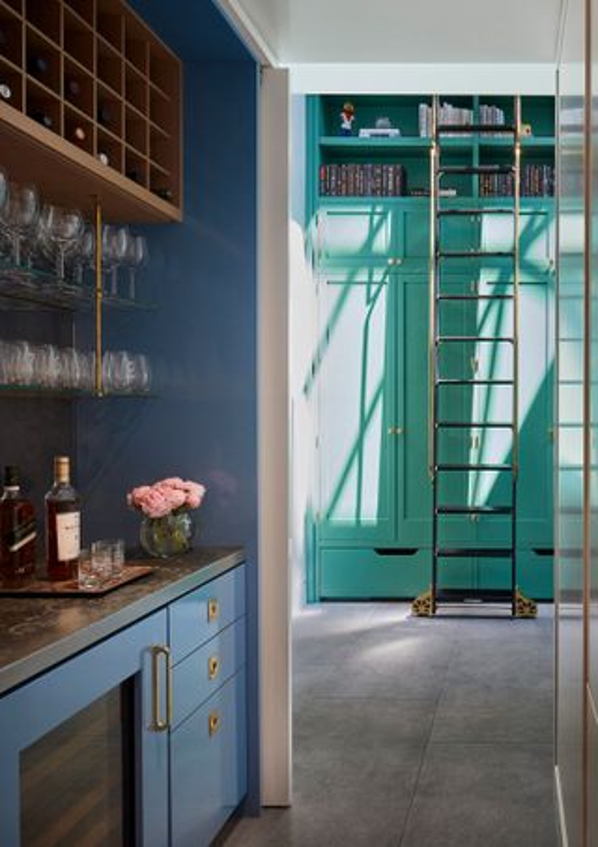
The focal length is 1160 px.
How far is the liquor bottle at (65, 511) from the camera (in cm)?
269.1
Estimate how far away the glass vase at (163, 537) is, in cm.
333.8
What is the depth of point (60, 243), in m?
2.922
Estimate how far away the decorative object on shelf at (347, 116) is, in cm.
772.7
